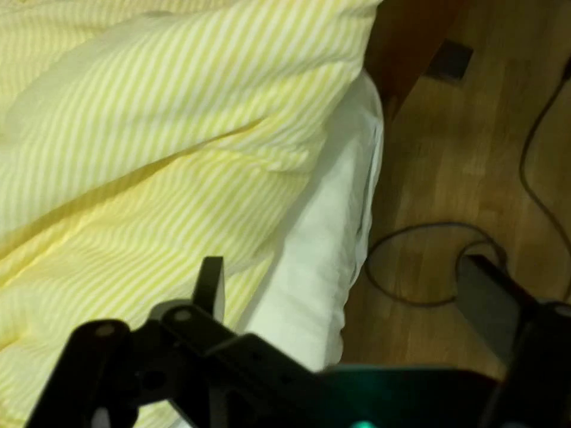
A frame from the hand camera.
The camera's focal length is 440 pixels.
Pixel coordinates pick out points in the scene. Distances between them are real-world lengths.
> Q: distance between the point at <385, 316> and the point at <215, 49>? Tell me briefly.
It comes to 1096 mm.
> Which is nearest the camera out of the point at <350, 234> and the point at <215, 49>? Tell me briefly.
That would be the point at <215, 49>.
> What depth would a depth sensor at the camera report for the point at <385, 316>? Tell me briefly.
1256 mm, roughly.
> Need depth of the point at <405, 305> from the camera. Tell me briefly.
That's 1247 mm.
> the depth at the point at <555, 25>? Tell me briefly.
I'd say 1185 mm.
